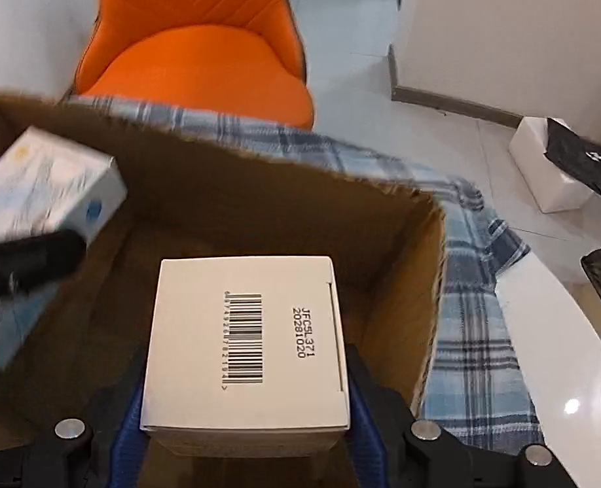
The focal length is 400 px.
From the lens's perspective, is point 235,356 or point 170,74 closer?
point 235,356

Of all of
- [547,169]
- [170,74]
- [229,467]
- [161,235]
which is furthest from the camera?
[547,169]

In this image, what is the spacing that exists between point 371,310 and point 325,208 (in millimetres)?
65

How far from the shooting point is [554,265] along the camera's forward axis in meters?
1.087

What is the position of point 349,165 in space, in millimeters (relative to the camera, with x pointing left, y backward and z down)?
(-31, -247, -48)

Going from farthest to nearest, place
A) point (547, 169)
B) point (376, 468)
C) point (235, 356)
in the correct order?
point (547, 169) > point (235, 356) > point (376, 468)

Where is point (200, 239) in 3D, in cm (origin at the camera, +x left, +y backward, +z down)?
(5.1, -20.3, -0.3)

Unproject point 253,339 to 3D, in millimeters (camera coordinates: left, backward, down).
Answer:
(11, -95, 23)

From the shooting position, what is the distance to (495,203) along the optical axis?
1.190 m

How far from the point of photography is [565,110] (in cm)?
125.1

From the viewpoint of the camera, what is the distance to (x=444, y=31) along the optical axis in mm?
1133

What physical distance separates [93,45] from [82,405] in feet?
2.633

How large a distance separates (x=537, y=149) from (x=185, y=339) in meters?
1.366

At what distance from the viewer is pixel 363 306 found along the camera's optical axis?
20.0cm

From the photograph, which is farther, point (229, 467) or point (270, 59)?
point (270, 59)

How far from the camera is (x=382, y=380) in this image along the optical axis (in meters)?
0.135

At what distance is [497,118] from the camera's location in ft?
4.513

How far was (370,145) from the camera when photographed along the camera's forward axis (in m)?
1.284

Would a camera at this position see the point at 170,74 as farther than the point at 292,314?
Yes

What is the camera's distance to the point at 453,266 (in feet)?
0.713

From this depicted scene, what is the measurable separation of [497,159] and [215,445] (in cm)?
144.6

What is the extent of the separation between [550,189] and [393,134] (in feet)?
1.865
